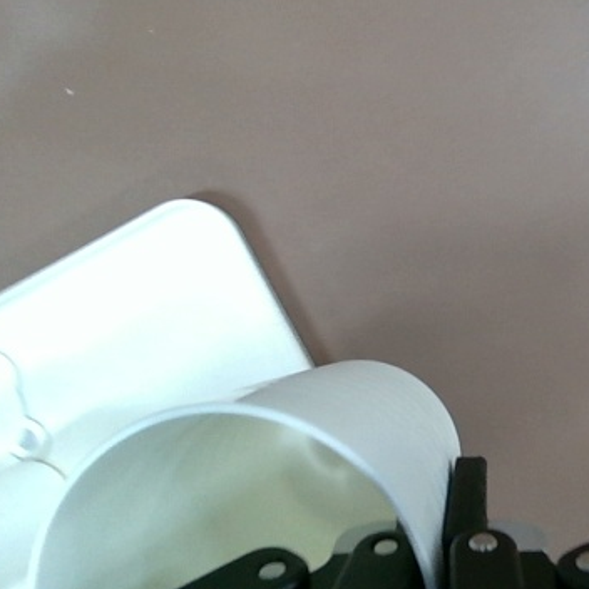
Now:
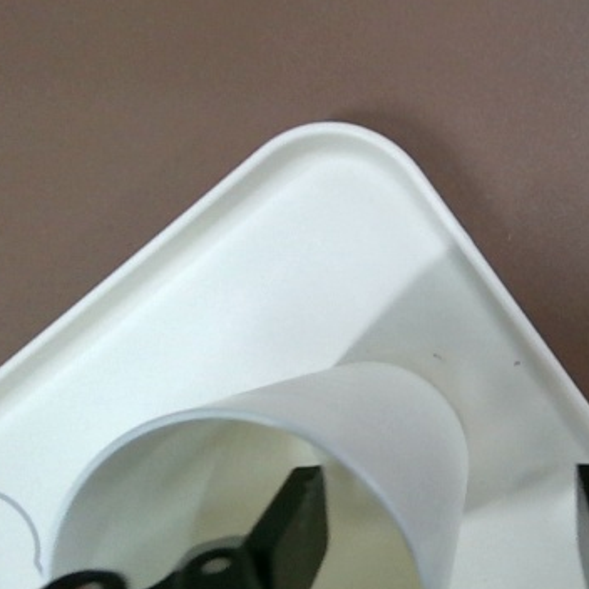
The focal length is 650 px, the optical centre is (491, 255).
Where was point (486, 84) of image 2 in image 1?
[274, 190]
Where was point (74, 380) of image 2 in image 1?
[48, 300]
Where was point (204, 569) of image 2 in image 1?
on the gripper
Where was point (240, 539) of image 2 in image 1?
on the gripper
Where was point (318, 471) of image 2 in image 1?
on the gripper
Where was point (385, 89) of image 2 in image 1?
[225, 183]
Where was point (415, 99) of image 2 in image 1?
[240, 191]
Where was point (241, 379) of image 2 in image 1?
[138, 312]
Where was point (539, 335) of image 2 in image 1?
[282, 314]
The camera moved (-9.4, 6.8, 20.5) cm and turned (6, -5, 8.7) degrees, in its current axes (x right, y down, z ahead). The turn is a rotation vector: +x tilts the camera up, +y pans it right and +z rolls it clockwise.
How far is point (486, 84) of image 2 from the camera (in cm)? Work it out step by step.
In image 1: (274, 190)
Lens distortion: small
Corrected for the turn = (274, 190) rotated by (-6, 5, -8.7) degrees = (334, 287)
Parallax in y = 287 − 84 = 203 px
Pixels from centre = 287 − 255 = 32 px
Depth = (focal length × move down − pixels from centre × move ahead) / parallax = (650 × 6.8 − 32 × 20.5) / 203 = (4420 − 656) / 203 = 3764 / 203 = 18.5 cm
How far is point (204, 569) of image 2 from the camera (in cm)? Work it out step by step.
In image 1: it moves with the camera, so can't triangulate
Estimated depth ≈ 11.0 cm
